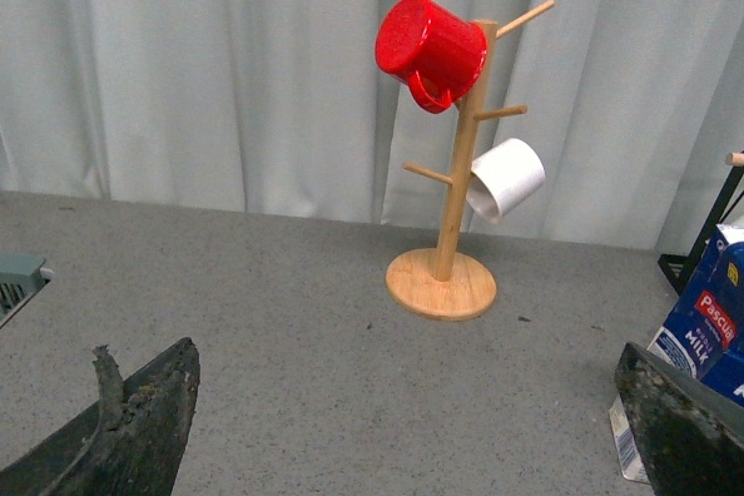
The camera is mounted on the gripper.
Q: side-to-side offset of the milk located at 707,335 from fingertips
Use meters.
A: right: 0.231
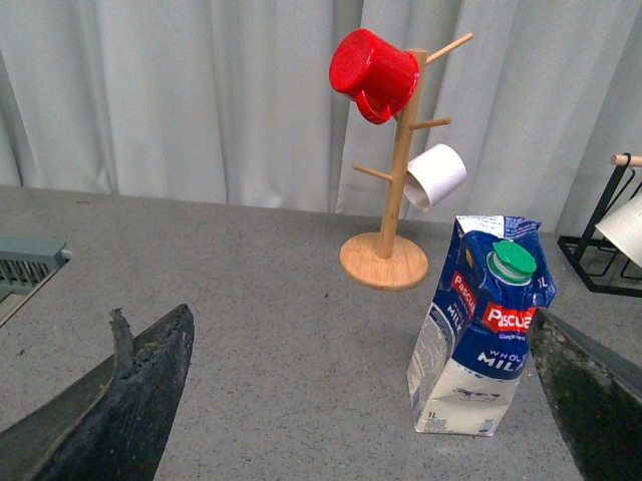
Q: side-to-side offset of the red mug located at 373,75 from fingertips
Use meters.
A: right: 0.044
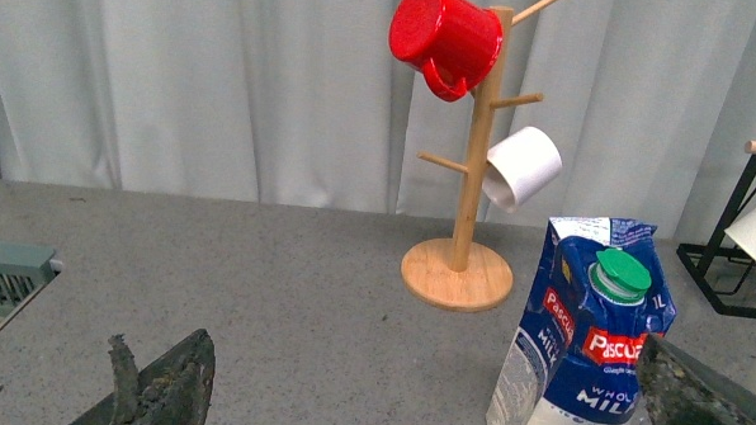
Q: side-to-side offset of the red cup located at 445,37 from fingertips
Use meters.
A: right: 0.047
